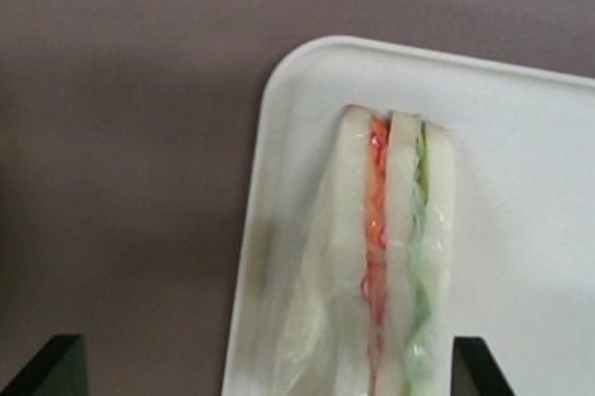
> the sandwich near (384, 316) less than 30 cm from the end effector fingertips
yes
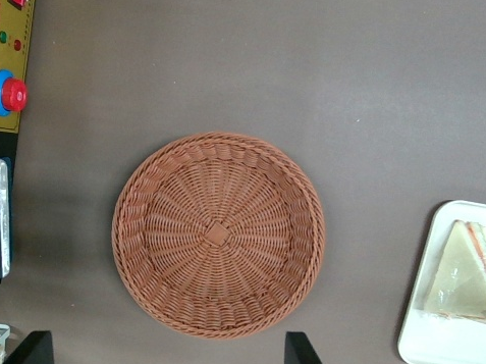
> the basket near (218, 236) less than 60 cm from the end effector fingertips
yes
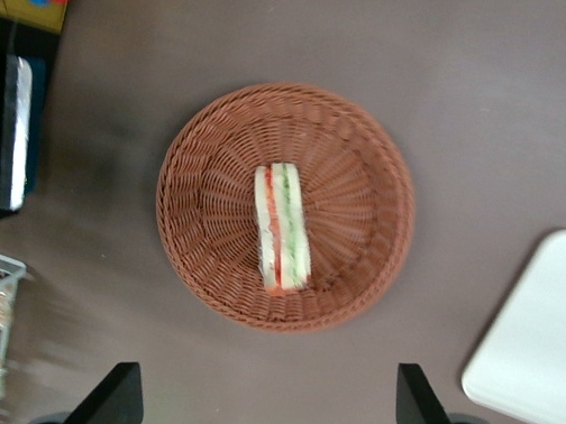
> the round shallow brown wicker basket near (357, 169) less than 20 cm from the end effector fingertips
no
